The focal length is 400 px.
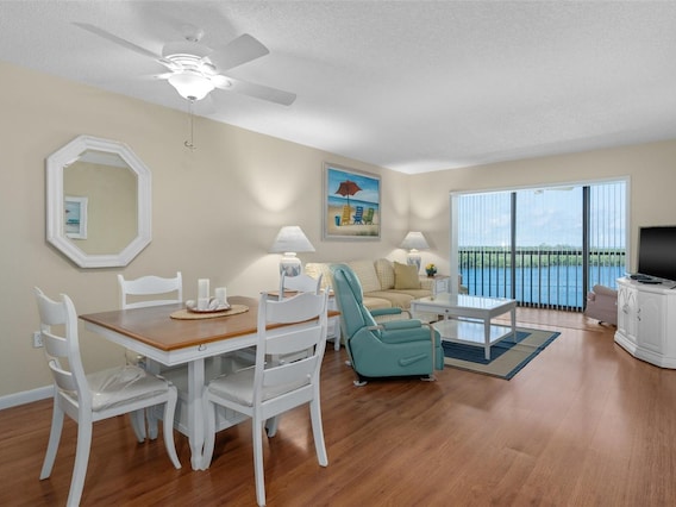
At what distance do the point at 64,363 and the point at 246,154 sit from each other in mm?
2576

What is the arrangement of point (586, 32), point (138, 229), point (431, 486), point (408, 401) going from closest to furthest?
point (431, 486)
point (586, 32)
point (408, 401)
point (138, 229)

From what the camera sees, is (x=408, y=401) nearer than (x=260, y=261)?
Yes

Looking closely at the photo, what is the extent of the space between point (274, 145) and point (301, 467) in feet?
11.8

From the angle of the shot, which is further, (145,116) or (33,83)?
(145,116)

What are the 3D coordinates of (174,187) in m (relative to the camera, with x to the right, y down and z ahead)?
(-1.53, -0.62, 3.82)

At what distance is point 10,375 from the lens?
299cm

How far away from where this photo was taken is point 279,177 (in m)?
4.81

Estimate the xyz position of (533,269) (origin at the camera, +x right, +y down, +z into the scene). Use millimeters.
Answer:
(3674, 299, 7363)

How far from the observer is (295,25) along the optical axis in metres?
2.34

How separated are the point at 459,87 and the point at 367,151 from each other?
7.54 feet

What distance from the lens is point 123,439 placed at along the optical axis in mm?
2466

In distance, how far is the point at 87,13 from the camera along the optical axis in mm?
2257

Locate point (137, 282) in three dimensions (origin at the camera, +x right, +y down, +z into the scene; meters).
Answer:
(-1.40, 0.20, 2.86)

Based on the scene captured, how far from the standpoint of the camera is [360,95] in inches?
133

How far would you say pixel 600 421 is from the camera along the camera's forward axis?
2549 mm

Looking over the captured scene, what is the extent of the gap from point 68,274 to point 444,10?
10.6 feet

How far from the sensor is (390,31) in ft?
7.82

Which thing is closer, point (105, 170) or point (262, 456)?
point (262, 456)

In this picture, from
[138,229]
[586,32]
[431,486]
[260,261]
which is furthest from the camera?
[260,261]

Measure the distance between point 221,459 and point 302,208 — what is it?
3.37 metres

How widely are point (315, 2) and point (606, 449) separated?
9.63 feet

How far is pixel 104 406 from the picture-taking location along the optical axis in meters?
1.89
